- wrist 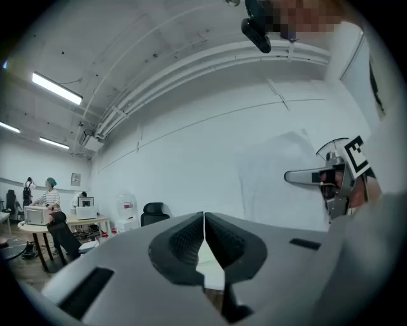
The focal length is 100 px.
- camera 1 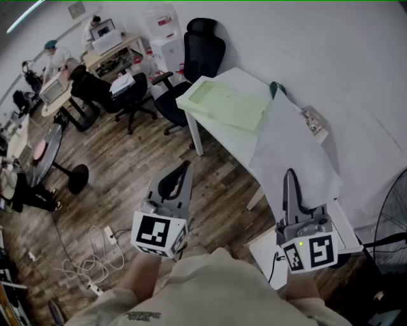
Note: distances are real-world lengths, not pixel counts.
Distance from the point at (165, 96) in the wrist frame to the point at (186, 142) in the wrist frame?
1.33 meters
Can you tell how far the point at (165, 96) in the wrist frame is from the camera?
1.68 meters
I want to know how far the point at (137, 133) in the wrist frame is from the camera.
1.75 meters
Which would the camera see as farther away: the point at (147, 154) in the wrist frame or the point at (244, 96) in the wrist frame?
The point at (147, 154) in the wrist frame
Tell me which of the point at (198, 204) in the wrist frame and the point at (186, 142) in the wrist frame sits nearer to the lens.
The point at (198, 204) in the wrist frame
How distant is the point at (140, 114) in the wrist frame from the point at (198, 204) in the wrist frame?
2.31 meters
